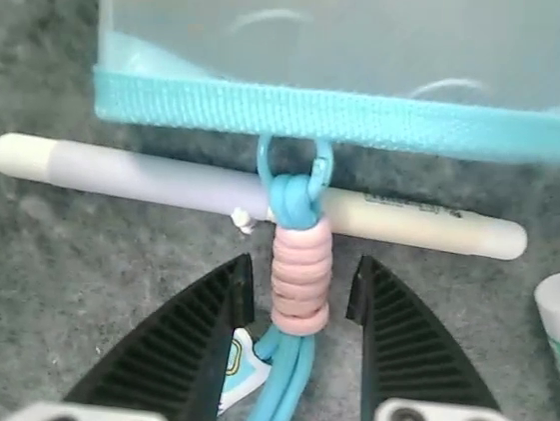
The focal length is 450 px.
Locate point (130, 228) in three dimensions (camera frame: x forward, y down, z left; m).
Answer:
(0.130, 0.005, 0.043)

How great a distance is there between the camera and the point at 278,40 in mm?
114

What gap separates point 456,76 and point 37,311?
13.8 cm

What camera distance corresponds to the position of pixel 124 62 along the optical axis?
0.369ft

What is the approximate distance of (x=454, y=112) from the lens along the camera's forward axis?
85 millimetres

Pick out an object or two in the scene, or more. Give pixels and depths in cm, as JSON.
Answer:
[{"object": "white pen", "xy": [255, 195], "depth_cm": 11.8}, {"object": "small tag", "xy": [245, 365], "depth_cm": 14.2}, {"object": "pink coil", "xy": [300, 271], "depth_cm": 11.4}]

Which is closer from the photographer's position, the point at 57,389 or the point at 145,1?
the point at 145,1

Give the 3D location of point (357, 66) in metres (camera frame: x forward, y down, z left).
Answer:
(0.115, -0.037, -0.020)

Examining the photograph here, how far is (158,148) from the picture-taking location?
0.401 ft

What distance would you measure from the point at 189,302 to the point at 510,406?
0.12 metres

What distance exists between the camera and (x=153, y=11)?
0.364 feet

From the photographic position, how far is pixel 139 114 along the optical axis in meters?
0.09

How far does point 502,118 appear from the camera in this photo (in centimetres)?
8.5

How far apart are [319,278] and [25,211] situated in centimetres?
8.4

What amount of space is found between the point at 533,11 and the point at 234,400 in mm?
141

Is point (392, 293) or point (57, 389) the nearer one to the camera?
point (392, 293)

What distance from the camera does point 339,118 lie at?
86 millimetres

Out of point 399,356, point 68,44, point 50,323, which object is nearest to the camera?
point 399,356
